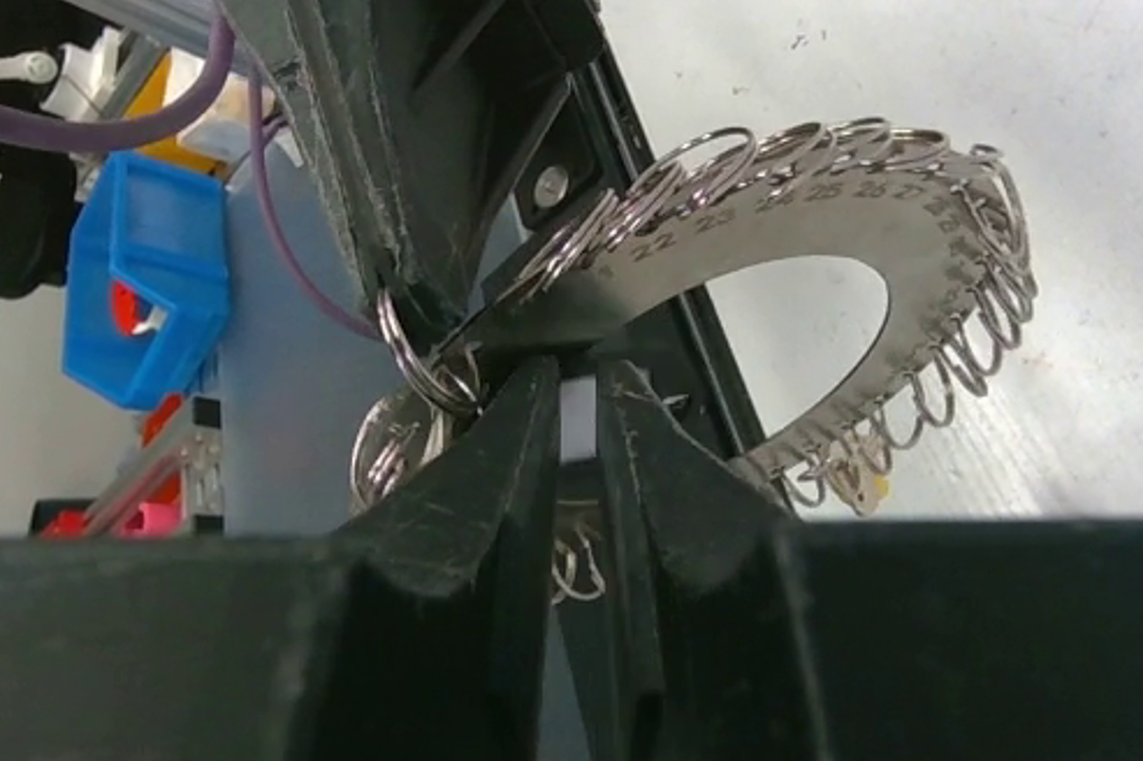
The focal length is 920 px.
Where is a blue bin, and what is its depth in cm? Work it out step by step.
Pixel: (151, 221)
Endpoints: (139, 409), (159, 160)
Apparent span = √((159 − 139)² + (409 − 160)²) = 250 px
True span ≈ 25.9 cm
Distance from the camera = focal length × true span / apparent span = 920 × 25.9 / 250 = 95.3 cm
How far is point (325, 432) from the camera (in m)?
0.731
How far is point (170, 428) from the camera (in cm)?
89.6
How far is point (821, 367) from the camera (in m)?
0.432
